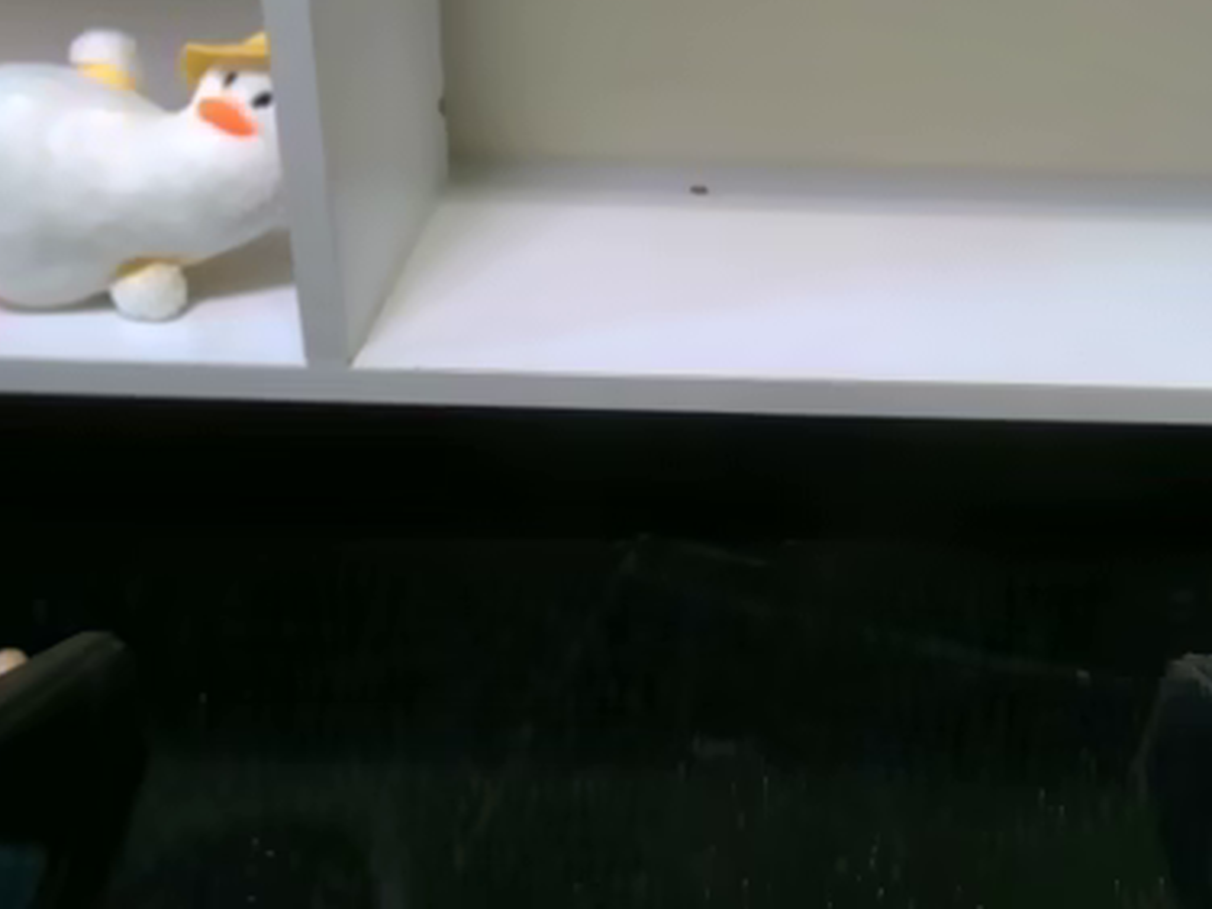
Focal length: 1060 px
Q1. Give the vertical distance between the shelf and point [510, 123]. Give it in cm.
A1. 1.6 centimetres

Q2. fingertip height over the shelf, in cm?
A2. 8.8 centimetres

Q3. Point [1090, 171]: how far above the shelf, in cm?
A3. 0.0 centimetres

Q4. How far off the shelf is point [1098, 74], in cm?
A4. 4.7 centimetres

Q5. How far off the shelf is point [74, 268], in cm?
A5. 1.8 centimetres

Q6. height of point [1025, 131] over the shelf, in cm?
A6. 2.0 centimetres

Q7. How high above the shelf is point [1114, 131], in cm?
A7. 2.2 centimetres

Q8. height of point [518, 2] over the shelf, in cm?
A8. 6.9 centimetres

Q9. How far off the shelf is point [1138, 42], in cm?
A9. 6.2 centimetres

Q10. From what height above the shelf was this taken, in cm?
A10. 16.2 centimetres

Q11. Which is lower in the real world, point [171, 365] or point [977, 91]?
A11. point [171, 365]

